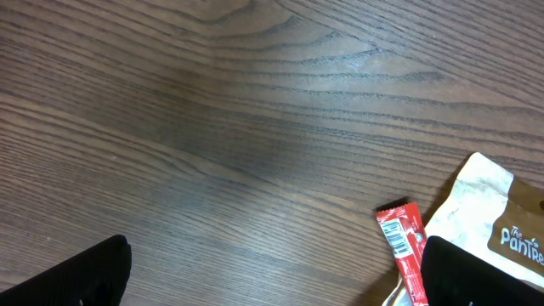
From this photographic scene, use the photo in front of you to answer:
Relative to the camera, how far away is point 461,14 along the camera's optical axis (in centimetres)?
19.2

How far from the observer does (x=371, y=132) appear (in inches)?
8.52

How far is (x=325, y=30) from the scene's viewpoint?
0.640ft

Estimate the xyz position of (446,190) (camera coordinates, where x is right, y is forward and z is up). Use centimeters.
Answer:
(14.7, 23.1, -3.1)

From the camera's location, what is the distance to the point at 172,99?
0.21m

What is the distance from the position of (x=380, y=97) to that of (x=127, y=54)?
0.622ft

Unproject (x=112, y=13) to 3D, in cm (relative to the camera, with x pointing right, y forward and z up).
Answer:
(-11.2, 19.1, 9.8)

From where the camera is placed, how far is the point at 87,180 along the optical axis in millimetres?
227

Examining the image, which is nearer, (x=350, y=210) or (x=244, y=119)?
(x=244, y=119)

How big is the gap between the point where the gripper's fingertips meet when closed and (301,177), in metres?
0.13

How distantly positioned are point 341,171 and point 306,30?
0.11 m

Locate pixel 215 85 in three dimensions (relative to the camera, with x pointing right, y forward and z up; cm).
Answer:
(-4.3, 20.5, 5.1)

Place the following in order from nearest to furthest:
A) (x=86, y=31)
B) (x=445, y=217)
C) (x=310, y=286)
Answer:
(x=86, y=31) → (x=445, y=217) → (x=310, y=286)

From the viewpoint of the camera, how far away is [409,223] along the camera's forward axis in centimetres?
22.6

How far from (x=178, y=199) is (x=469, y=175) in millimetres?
243

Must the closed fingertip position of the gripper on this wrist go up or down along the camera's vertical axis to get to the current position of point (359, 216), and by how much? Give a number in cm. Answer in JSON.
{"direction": "down", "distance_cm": 2.0}

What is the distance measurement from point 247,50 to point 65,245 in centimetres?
23.4

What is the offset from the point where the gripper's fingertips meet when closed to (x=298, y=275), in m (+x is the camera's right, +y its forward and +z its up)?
(0.025, 0.160, -0.080)

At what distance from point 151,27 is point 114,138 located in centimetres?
9.0

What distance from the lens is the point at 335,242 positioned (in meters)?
0.24

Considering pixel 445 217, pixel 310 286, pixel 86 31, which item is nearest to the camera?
pixel 86 31

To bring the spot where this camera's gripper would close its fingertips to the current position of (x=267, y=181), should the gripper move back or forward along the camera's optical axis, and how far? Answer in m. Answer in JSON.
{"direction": "forward", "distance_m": 0.133}

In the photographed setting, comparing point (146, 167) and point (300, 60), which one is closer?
point (300, 60)

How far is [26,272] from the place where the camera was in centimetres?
25.3

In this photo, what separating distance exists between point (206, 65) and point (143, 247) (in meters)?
0.17

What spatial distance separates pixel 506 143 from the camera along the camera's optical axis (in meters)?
0.22

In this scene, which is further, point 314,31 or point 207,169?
point 207,169
